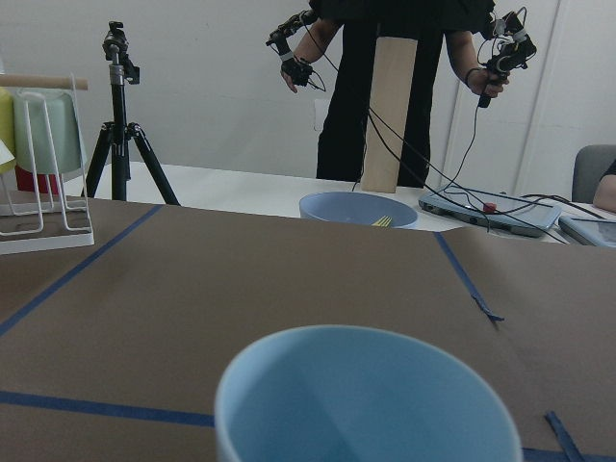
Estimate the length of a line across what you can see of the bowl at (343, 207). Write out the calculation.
Actual size ≈ 19.7 cm
Edge pixels: (299, 202), (417, 213)
Size in pixels = √((417 − 299)² + (213 − 202)²) = 119 px
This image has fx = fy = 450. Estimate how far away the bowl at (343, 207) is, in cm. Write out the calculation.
Distance = focal length × actual size ÷ size in pixels = 450 × 19.7 ÷ 119 = 74.5 cm
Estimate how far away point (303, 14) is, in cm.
118.1
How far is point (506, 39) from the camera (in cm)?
119.4
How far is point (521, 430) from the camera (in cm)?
28.7
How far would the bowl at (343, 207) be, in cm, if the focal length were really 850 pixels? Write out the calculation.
Distance = focal length × actual size ÷ size in pixels = 850 × 19.7 ÷ 119 = 140.7 cm
